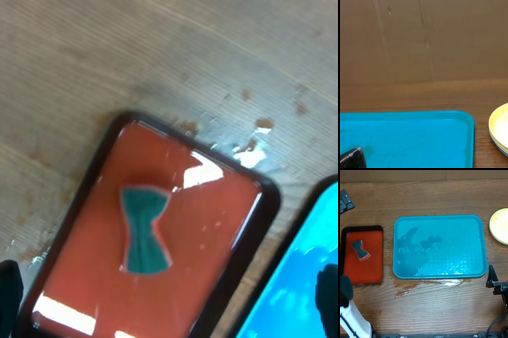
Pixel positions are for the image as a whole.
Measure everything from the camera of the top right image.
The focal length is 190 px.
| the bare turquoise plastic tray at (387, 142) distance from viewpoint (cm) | 40.3 |
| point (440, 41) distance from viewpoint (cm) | 60.9 |
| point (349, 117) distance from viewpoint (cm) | 51.4 |
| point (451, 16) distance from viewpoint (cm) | 57.0 |
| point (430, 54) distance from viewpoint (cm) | 63.5 |
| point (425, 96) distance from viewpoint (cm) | 56.8 |
